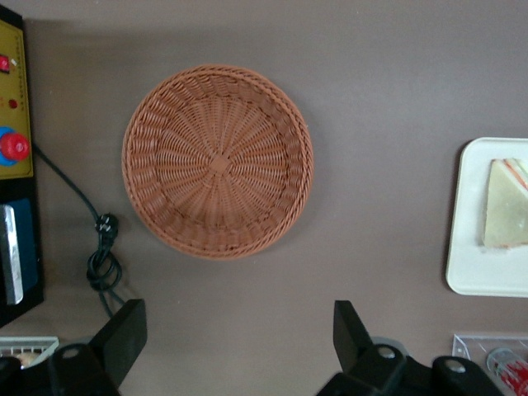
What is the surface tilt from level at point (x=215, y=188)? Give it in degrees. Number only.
1

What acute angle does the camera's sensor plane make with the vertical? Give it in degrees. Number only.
82

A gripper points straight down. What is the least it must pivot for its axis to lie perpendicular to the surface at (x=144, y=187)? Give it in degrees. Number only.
57

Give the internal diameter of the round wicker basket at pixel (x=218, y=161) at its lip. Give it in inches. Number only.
10.8

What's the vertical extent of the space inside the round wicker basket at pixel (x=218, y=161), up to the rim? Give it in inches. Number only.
1.7

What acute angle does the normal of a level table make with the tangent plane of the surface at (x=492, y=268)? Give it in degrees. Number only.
89

